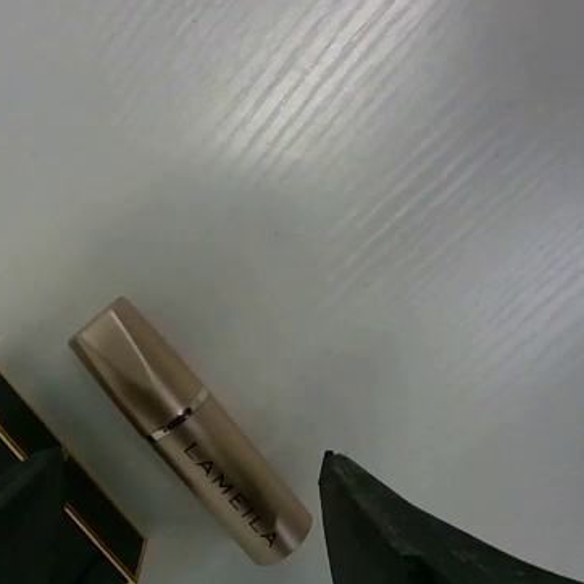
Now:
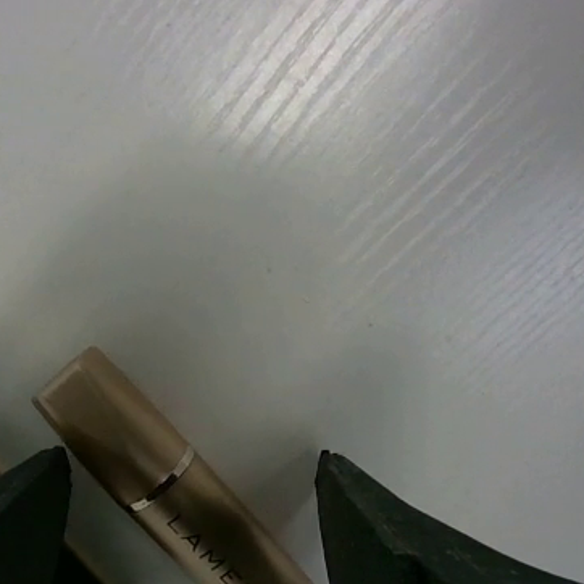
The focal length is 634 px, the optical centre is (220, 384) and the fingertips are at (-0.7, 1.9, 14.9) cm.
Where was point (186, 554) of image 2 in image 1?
[199, 479]
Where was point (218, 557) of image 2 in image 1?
[228, 482]
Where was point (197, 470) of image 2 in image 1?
[210, 406]
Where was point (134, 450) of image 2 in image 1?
[156, 384]
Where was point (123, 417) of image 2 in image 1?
[147, 355]
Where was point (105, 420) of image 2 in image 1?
[131, 357]
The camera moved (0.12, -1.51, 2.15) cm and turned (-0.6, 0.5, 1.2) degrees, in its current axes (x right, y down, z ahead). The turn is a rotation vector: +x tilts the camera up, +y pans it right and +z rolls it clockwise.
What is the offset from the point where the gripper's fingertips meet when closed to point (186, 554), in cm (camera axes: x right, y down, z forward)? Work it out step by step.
In image 1: (199, 479)
Lens distortion: small
Without the rotation = (199, 479) rotated by (0.6, -0.5, -1.2) degrees = (195, 473)
Parallax in y = 473 - 554 = -81 px
Pixels from centre = 473 - 384 = 89 px
Depth = (focal length * move down - pixels from centre * move ahead) / parallax = (634 * (-1.51) - 89 * 2.15) / (-81) = (-957.34 - 191.35) / (-81) = -1148.69 / (-81) = 14.2 cm
Right of the camera = (x - centre x) * depth / focal length = (186 - 220) * 14.2 / 634 = -0.8 cm
Down from the camera = (y - centre y) * depth / focal length = (554 - 384) * 14.2 / 634 = 3.8 cm
Offset = (right, down, depth) - fingertips = (-0.8, 3.8, 14.2) - (-0.7, 1.9, 14.9) = (-0.1, 1.9, -0.7) cm
If I closed now, would that point be between the fingertips? yes
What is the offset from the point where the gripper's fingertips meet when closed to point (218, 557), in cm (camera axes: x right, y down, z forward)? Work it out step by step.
In image 1: (228, 482)
Lens distortion: small
Without the rotation = (228, 482) rotated by (0.6, -0.5, -1.2) degrees = (224, 475)
Parallax in y = 475 - 557 = -82 px
Pixels from centre = 475 - 384 = 91 px
Depth = (focal length * move down - pixels from centre * move ahead) / parallax = (634 * (-1.51) - 91 * 2.15) / (-82) = (-957.34 - 195.65) / (-82) = -1152.99 / (-82) = 14.1 cm
Right of the camera = (x - centre x) * depth / focal length = (218 - 220) * 14.1 / 634 = 0.0 cm
Down from the camera = (y - centre y) * depth / focal length = (557 - 384) * 14.1 / 634 = 3.8 cm
Offset = (right, down, depth) - fingertips = (0.0, 3.8, 14.1) - (-0.7, 1.9, 14.9) = (0.7, 1.9, -0.8) cm
If I closed now, would that point be between the fingertips? yes
